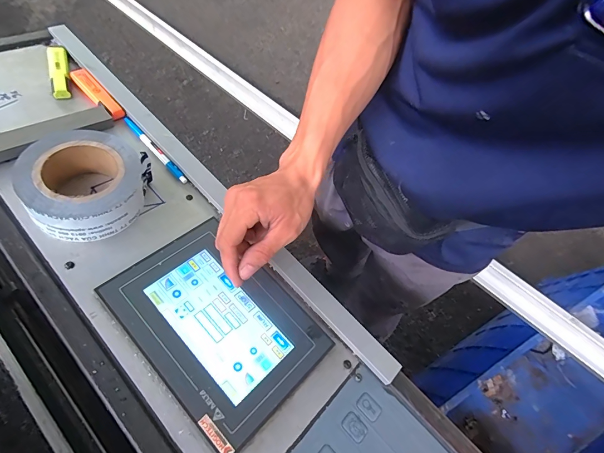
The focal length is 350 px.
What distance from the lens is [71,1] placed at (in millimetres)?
1981

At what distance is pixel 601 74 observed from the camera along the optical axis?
0.681ft

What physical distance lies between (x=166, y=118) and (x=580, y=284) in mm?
1746

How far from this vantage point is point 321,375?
1.230 ft

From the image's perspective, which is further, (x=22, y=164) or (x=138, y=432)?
(x=22, y=164)

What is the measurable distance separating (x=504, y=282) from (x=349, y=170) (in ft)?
2.49

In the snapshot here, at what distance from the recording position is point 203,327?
36.1cm

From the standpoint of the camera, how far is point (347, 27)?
382 mm

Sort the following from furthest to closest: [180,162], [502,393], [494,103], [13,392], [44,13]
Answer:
[44,13] > [502,393] > [13,392] > [180,162] > [494,103]

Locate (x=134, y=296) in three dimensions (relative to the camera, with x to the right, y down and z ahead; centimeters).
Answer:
(-17.8, 7.5, 35.5)

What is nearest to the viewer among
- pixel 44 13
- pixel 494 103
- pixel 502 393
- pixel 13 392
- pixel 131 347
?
pixel 494 103

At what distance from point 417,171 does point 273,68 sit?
5.206 feet

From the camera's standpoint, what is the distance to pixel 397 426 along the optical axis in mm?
373

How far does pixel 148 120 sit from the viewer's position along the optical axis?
49.1 centimetres

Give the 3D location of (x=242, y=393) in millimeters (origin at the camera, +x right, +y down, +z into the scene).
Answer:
(-59, 164, 337)

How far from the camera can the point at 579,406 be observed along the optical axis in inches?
50.46

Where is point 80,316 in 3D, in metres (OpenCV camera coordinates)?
(-0.225, 0.091, 0.335)

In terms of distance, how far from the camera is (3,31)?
1.90 meters

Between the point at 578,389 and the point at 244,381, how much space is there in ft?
4.79

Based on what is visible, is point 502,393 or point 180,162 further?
point 502,393

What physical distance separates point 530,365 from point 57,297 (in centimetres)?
152.8

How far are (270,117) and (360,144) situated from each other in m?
0.87

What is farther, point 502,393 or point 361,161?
point 502,393
